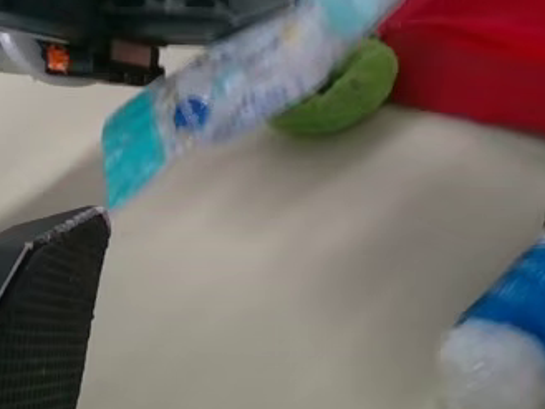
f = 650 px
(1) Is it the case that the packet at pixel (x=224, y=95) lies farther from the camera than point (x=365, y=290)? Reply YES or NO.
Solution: NO.
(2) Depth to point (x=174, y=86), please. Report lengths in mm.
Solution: 187 mm.
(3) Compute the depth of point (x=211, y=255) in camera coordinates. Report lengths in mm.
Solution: 288 mm.
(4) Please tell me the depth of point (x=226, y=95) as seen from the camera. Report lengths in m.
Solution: 0.177 m.
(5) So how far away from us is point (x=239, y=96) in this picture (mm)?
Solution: 176 mm.
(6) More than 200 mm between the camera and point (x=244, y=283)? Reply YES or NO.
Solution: YES.
